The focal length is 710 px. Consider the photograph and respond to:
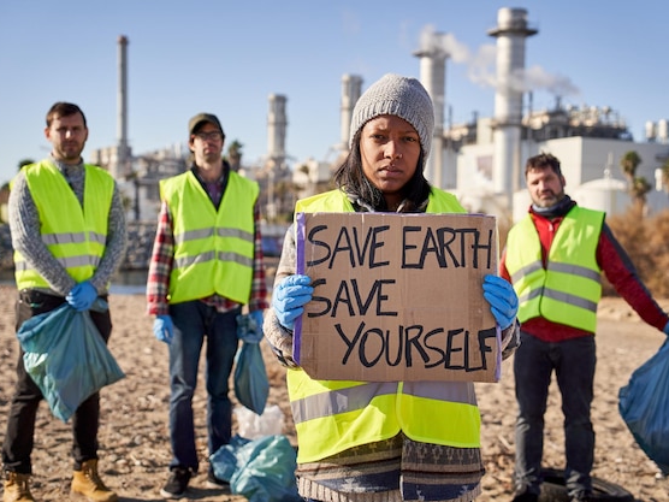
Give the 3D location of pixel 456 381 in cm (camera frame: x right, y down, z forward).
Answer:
(36, 38, 208)

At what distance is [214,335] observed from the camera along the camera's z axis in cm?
417

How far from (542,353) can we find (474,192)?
151 ft

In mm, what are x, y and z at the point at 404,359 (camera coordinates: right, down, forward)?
(204, 313, 2063)

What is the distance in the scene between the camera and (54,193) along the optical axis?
12.6ft

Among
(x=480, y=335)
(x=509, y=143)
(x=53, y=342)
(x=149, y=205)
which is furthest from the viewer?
(x=149, y=205)

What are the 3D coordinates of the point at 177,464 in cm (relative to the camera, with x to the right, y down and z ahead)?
(-89, 121, 405)

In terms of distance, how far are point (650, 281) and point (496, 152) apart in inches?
1243

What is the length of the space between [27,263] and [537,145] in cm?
5550

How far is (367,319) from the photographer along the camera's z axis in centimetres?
207

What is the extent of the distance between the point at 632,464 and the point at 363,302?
3516 millimetres

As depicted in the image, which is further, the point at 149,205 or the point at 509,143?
the point at 149,205

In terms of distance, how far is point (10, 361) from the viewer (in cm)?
717

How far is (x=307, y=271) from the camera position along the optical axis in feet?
6.79

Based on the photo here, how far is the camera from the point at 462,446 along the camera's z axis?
7.02ft

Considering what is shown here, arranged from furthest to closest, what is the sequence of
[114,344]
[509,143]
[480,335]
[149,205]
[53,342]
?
[149,205] → [509,143] → [114,344] → [53,342] → [480,335]

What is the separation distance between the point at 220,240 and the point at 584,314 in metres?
2.12

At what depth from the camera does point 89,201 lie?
3986 mm

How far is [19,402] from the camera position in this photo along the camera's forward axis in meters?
3.73

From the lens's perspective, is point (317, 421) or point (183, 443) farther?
point (183, 443)

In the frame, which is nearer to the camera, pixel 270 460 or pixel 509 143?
pixel 270 460

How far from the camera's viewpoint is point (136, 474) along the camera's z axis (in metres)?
4.31

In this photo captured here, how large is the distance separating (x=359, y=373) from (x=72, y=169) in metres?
2.57
